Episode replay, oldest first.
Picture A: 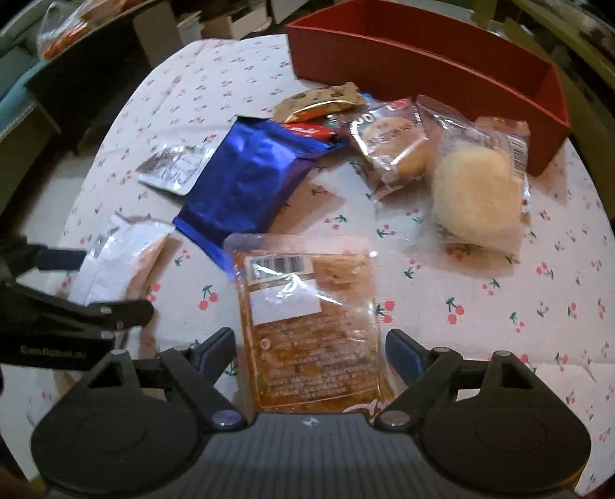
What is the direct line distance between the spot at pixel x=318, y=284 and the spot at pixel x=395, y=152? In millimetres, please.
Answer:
110
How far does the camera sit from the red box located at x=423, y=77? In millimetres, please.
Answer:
193
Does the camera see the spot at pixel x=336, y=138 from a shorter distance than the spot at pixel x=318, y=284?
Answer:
No.
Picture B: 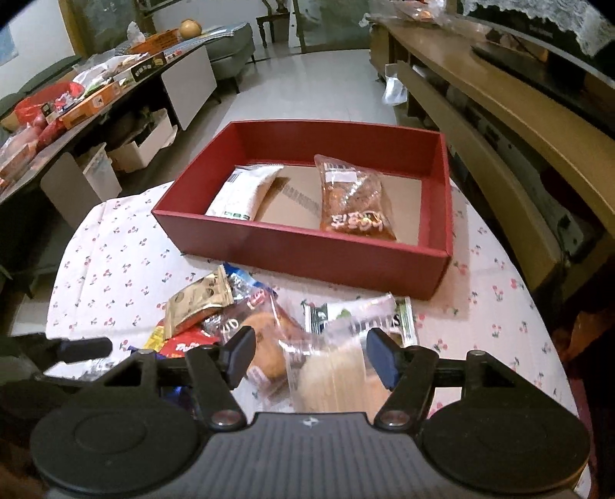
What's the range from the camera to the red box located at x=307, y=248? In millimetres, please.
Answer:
231
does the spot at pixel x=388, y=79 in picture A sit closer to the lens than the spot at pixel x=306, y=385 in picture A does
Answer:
No.
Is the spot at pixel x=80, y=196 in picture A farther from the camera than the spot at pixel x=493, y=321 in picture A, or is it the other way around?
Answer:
spot at pixel x=80, y=196 in picture A
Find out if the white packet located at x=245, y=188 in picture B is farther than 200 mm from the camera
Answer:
Yes.
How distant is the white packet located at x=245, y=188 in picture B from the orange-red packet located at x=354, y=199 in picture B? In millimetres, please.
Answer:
129
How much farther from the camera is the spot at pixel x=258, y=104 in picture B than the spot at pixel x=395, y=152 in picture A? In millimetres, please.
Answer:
1072
